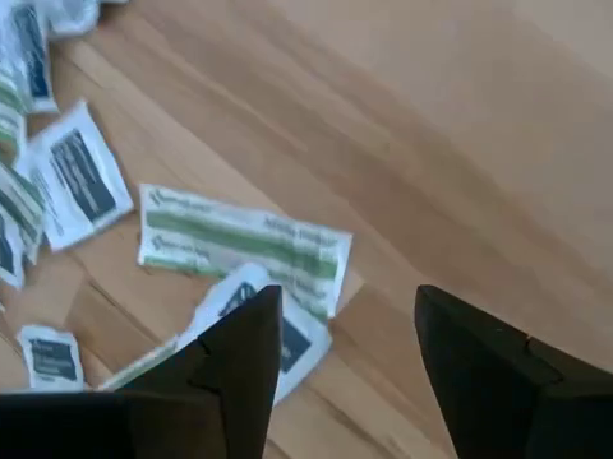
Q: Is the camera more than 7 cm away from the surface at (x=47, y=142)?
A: Yes
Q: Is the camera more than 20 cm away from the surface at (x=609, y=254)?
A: No
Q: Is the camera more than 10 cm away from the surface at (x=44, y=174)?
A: Yes
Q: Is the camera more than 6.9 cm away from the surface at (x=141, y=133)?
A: Yes
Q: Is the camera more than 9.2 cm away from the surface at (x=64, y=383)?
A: Yes
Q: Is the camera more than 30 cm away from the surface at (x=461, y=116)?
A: No
